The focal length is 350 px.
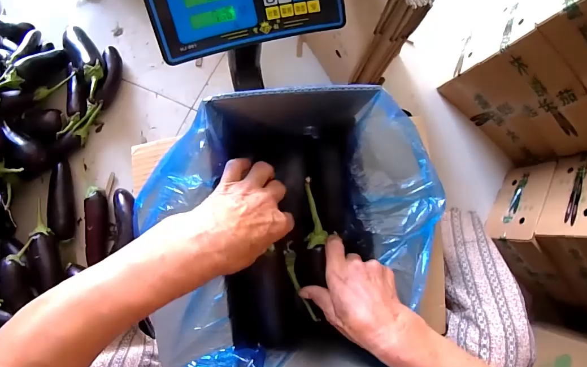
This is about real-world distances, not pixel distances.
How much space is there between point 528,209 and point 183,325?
0.736m

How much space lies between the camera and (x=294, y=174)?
43.3 centimetres

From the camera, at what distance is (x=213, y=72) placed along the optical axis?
0.706 meters

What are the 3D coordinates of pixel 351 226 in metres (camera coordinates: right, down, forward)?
(0.071, 0.050, 0.419)

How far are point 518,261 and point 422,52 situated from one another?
562 millimetres

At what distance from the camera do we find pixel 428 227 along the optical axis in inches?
15.98

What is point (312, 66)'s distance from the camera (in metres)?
0.761

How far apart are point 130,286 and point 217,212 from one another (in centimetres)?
9.5

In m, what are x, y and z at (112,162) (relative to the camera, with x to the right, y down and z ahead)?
(-0.371, -0.054, 0.651)

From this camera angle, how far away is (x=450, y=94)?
77.9cm

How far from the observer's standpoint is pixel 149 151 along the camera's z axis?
38.4 centimetres

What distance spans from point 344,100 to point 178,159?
22.0cm

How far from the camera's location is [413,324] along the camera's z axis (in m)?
0.317

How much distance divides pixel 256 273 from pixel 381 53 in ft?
1.245

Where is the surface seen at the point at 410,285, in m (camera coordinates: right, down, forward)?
(0.141, 0.115, 0.380)

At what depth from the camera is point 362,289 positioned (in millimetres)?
340

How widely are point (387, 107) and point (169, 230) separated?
280 millimetres

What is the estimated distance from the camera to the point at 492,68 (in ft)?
1.993
